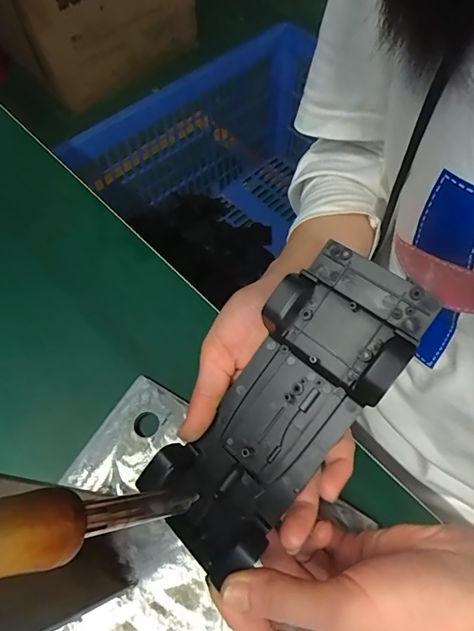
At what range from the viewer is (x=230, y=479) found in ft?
0.773

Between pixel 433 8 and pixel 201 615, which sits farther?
pixel 201 615

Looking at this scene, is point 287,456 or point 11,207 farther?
point 11,207

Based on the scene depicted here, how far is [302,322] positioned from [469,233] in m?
0.096

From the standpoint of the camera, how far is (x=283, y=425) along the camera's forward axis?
0.749ft

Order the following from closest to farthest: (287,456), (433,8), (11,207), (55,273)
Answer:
(433,8), (287,456), (11,207), (55,273)

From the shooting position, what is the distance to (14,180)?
0.374 meters

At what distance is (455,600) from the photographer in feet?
0.555

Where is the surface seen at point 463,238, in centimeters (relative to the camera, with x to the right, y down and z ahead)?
(11.7, -4.0, 21.0)

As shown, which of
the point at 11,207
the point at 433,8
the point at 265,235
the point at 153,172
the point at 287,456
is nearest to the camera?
the point at 433,8

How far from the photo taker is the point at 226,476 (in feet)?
0.778

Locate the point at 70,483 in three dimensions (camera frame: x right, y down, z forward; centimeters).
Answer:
(-11.4, 11.5, 27.9)

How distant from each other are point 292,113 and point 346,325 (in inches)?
50.71

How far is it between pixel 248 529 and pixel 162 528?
0.074 metres

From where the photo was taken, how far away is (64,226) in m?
0.420

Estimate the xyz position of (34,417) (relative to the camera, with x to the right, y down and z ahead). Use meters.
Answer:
(-0.233, 0.117, 0.468)

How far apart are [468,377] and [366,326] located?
0.129 m

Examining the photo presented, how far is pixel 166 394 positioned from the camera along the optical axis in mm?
306

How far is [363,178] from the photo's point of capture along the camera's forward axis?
1.016 feet

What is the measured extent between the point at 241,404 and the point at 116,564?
13.0 centimetres

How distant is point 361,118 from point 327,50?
5.7 cm

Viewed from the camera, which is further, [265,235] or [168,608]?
[265,235]

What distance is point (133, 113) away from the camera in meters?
0.943
